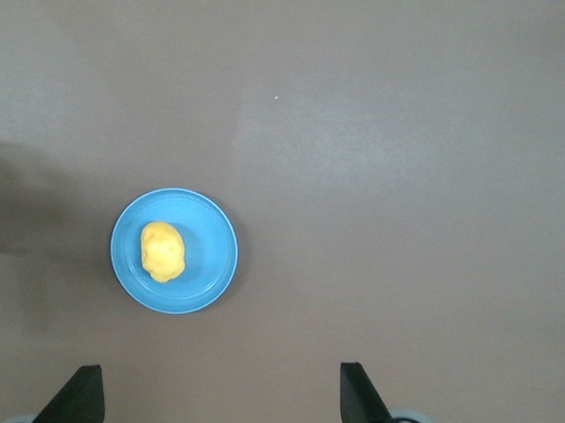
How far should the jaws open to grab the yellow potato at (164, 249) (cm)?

6 cm

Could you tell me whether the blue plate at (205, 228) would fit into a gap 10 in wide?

yes

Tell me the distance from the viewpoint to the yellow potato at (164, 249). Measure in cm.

59 cm

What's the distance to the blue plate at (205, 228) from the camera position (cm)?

63 cm

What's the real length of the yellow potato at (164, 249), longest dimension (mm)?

90 mm

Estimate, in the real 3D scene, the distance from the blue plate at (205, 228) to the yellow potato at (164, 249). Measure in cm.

8 cm

